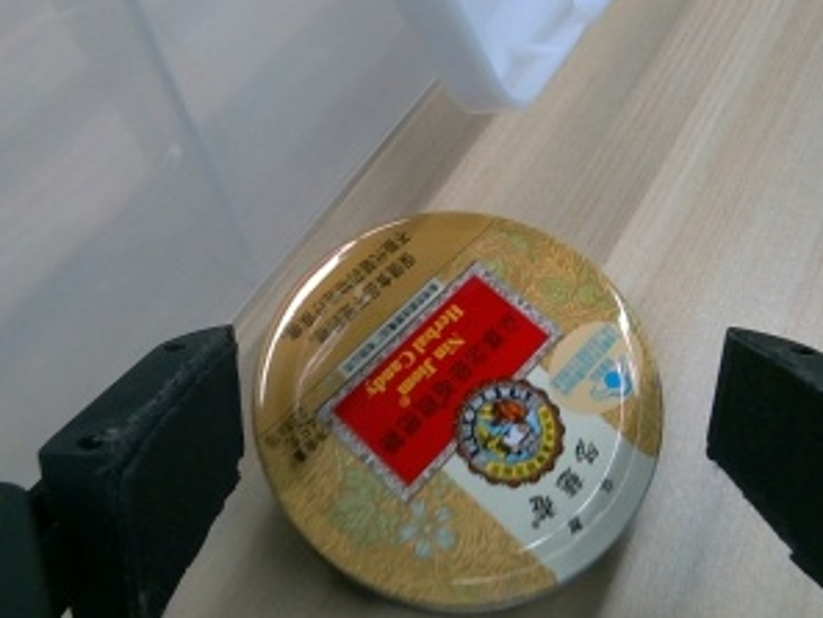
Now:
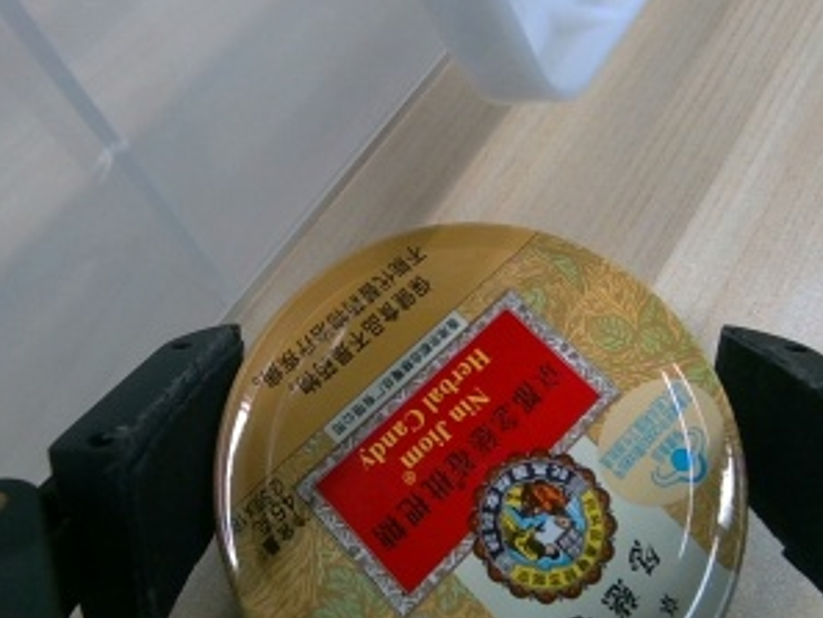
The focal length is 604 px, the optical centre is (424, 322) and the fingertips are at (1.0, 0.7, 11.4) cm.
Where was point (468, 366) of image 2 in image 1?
[446, 318]
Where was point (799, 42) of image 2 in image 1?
[718, 75]
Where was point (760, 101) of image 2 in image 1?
[688, 121]
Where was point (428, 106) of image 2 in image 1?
[418, 126]
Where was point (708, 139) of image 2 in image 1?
[645, 152]
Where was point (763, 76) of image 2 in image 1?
[689, 101]
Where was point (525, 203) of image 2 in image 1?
[499, 202]
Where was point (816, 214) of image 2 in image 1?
[733, 210]
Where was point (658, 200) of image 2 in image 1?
[606, 200]
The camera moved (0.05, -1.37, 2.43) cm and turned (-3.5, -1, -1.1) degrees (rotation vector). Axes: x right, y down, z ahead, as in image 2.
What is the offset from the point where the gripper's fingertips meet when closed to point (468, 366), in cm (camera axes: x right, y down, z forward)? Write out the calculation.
Match in image 1: (446, 318)
Lens distortion: small
With the camera's turn undone = (446, 318) rotated by (3.5, 1, 1.1) degrees = (457, 282)
Disparity in y = 282 - 366 = -84 px
Pixels from centre = 282 - 322 = -40 px
Depth = (focal length * move down - pixels from centre * move ahead) / disparity = (604 * (-1.37) - (-40) * 2.43) / (-84) = (-827.48 - (-97.2)) / (-84) = -730.28 / (-84) = 8.7 cm
Right of the camera = (x - centre x) * depth / focal length = (468 - 424) * 8.7 / 604 = 0.6 cm
Down from the camera = (y - centre y) * depth / focal length = (366 - 322) * 8.7 / 604 = 0.6 cm
Offset = (right, down, depth) - fingertips = (0.6, 0.6, 8.7) - (1.0, 0.7, 11.4) = (-0.4, -0.1, -2.7) cm
Between the fingers? maybe
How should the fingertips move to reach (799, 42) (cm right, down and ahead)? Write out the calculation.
Match in image 1: (718, 75)
Lens distortion: small
With the camera's turn undone = (718, 75) rotated by (3.5, 1, 1.1) degrees = (745, 34)
Disparity in x = 745 - 799 = -54 px
Pixels from centre = 745 - 424 = 321 px
Depth = (focal length * move right - pixels from centre * move ahead) / disparity = (604 * 0.05 - 321 * 2.43) / (-54) = (30.2 - 780.03) / (-54) = -749.83 / (-54) = 13.9 cm
Right of the camera = (x - centre x) * depth / focal length = (799 - 424) * 13.9 / 604 = 8.6 cm
Down from the camera = (y - centre y) * depth / focal length = (42 - 322) * 13.9 / 604 = -6.4 cm
Offset = (right, down, depth) - fingertips = (8.6, -6.4, 13.9) - (1.0, 0.7, 11.4) = (7.6, -7.1, 2.5) cm
Between the fingers? no
